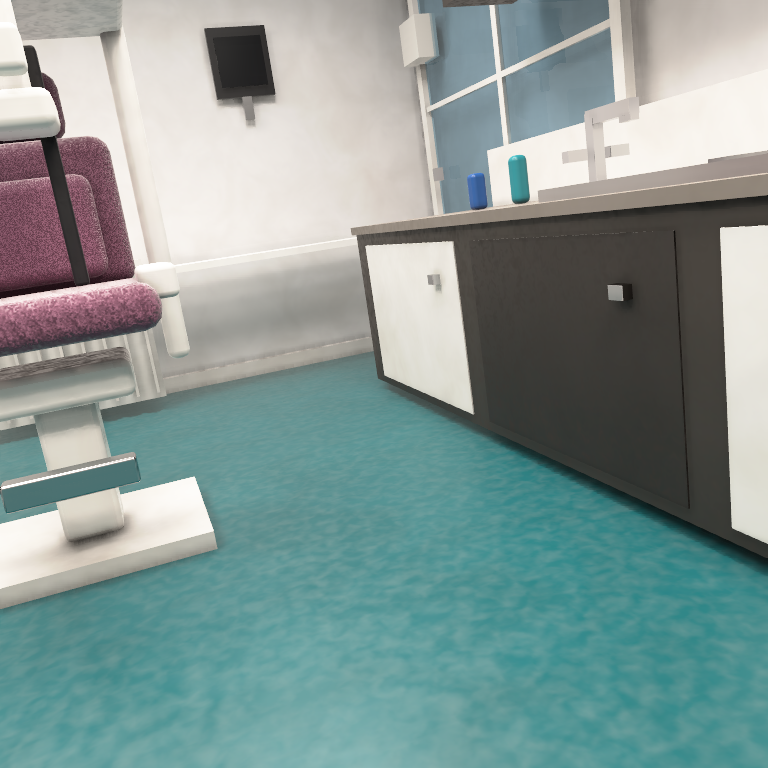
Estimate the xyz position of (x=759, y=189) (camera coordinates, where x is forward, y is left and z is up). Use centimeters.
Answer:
(142.0, -73.8, 38.2)

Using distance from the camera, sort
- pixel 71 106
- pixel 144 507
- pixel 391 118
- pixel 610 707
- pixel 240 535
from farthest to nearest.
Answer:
1. pixel 391 118
2. pixel 71 106
3. pixel 144 507
4. pixel 240 535
5. pixel 610 707

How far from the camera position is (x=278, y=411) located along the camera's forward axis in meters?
3.857

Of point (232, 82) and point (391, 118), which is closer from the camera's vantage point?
point (232, 82)

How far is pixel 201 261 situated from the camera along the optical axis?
442.1 centimetres

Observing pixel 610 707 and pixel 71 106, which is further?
pixel 71 106

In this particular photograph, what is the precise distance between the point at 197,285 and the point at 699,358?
12.208 feet

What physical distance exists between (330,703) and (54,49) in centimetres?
430.0

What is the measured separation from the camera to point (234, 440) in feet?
11.229

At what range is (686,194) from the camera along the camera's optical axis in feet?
5.250

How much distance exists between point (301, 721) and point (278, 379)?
134.88 inches

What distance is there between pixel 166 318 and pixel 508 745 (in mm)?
1916

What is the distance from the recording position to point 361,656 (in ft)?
5.158

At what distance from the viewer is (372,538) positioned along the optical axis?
2.148 m

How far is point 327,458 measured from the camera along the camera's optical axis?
2.952 m

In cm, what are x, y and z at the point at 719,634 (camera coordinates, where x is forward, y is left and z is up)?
(146.7, -68.2, -50.9)

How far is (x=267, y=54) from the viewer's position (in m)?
4.659

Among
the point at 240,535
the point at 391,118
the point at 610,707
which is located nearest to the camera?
the point at 610,707

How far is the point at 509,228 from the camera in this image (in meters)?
2.381

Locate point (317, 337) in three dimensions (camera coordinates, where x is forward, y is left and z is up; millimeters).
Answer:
(5129, 472, 330)

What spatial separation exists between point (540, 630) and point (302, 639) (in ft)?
1.776

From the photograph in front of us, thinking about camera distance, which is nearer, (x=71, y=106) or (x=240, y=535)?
(x=240, y=535)

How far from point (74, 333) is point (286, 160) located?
321.0cm
